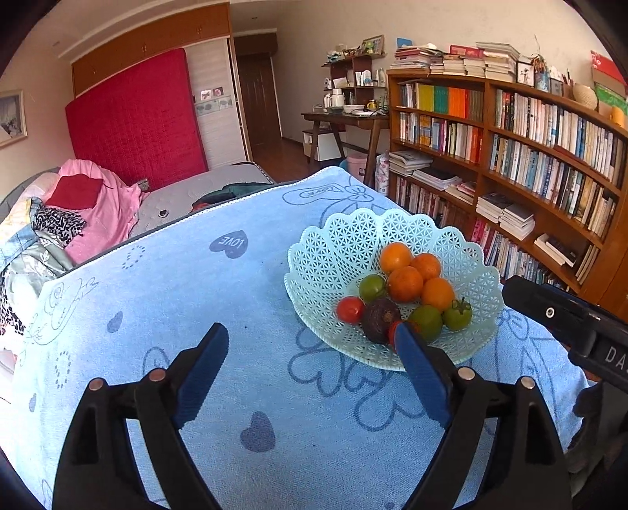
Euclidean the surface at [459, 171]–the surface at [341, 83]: 1.62 meters
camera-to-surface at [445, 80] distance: 0.99 meters
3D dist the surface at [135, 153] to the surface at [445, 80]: 3.15 meters
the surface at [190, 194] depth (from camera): 1.58 meters
